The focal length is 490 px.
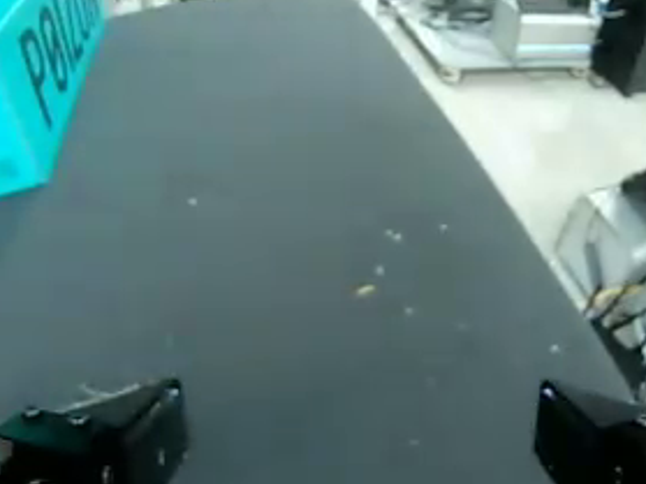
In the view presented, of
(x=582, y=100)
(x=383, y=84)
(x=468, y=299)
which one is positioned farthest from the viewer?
(x=582, y=100)

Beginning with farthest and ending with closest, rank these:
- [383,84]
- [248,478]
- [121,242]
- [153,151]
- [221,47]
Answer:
1. [221,47]
2. [383,84]
3. [153,151]
4. [121,242]
5. [248,478]

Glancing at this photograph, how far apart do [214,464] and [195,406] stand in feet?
0.13

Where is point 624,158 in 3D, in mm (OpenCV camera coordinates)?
(1116, -303, 1562)

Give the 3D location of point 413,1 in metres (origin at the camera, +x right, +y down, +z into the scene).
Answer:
(0.456, -1.248, 2.299)

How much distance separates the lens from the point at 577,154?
1.57 metres

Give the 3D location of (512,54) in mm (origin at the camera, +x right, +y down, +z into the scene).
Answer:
(779, -774, 1816)

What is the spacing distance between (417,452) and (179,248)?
221 mm

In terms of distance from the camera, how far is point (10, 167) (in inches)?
15.12

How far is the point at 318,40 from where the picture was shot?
1.915 ft

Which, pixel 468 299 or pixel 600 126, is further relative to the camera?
pixel 600 126

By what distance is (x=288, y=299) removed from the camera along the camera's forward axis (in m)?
0.33

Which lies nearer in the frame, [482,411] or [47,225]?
[482,411]

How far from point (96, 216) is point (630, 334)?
106.7 cm

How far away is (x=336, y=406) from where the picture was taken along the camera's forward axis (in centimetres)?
27.7

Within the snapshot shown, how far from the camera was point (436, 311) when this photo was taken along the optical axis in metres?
0.32

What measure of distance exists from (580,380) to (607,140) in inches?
67.21

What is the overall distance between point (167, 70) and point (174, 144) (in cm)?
15.7

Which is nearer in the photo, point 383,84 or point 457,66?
point 383,84

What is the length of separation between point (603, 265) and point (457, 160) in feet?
2.48

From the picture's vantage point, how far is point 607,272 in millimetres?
961

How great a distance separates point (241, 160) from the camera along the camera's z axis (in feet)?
1.40

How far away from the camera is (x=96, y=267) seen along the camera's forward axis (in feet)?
1.14
